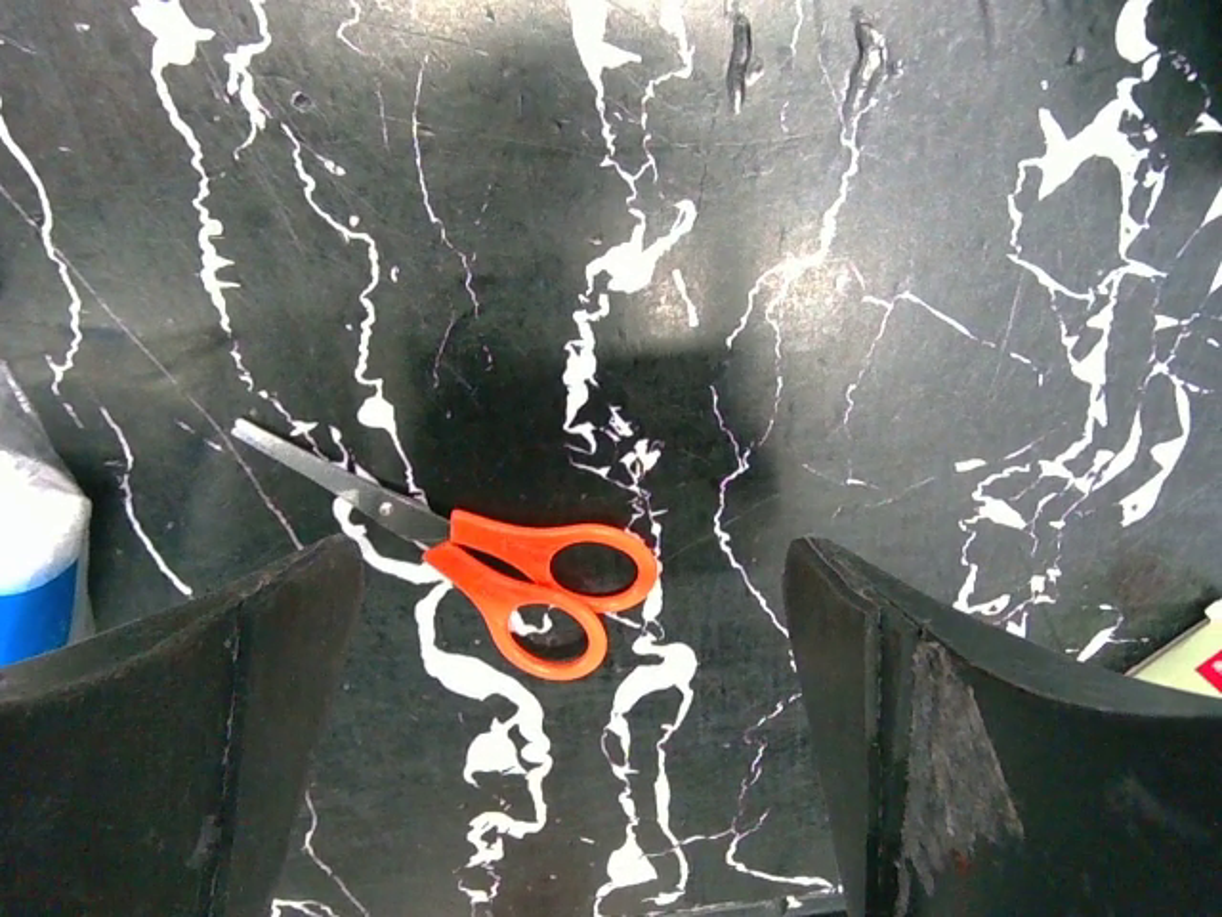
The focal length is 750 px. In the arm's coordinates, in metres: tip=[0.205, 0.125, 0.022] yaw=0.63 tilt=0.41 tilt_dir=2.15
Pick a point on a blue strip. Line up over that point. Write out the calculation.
Blue strip: pixel (35, 619)
Where the gripper would land: (571, 519)
Gap right in the image ~ -0.095 m
Gap up in the image ~ -0.003 m
Image right, in the arm's axes = (cos(yaw), sin(yaw)) = (cos(0.63), sin(0.63)) = (0.808, 0.589)
Image up, in the arm's axes = (-sin(yaw), cos(yaw)) = (-0.589, 0.808)
Move = gap right * image right + gap up * image up = -0.095 * (0.808, 0.589) + (-0.003) * (-0.589, 0.808) = (-0.075, -0.058) m
New position = tip + move = (0.205, 0.125) + (-0.075, -0.058) = (0.130, 0.067) m
Length of the move = sqrt((-0.075)**2 + (-0.058)**2) = 0.095 m
Already lined up (within 0.02 m)? 0.095 >= 0.02, so no
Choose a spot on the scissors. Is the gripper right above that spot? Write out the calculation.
Scissors: pixel (527, 549)
Where the gripper would land: (571, 519)
Gap right in the image ~ -0.009 m
Gap up in the image ~ -0.007 m
Image right, in the arm's axes = (cos(yaw), sin(yaw)) = (cos(0.63), sin(0.63)) = (0.808, 0.589)
Image up, in the arm's axes = (-sin(yaw), cos(yaw)) = (-0.589, 0.808)
Move = gap right * image right + gap up * image up = -0.009 * (0.808, 0.589) + (-0.007) * (-0.589, 0.808) = (-0.003, -0.011) m
New position = tip + move = (0.205, 0.125) + (-0.003, -0.011) = (0.202, 0.114) m
Length of the move = sqrt((-0.003)**2 + (-0.011)**2) = 0.011 m
Lined up (within 0.02 m)? 0.011 < 0.02, so yes
